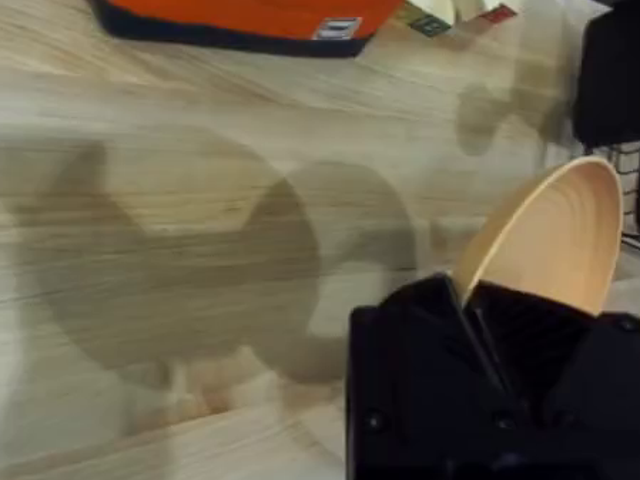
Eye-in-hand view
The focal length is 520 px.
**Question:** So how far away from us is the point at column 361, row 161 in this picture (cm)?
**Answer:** Close to 44.6 centimetres.

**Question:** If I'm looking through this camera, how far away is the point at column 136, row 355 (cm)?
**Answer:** The point at column 136, row 355 sits about 34.4 centimetres away.

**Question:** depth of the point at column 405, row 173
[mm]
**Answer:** It's roughly 473 millimetres from the lens.

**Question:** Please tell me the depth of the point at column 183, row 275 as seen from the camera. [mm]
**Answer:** 361 millimetres from the camera.

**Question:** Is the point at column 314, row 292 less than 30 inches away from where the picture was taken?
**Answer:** Yes

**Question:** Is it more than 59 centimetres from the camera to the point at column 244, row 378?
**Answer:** No

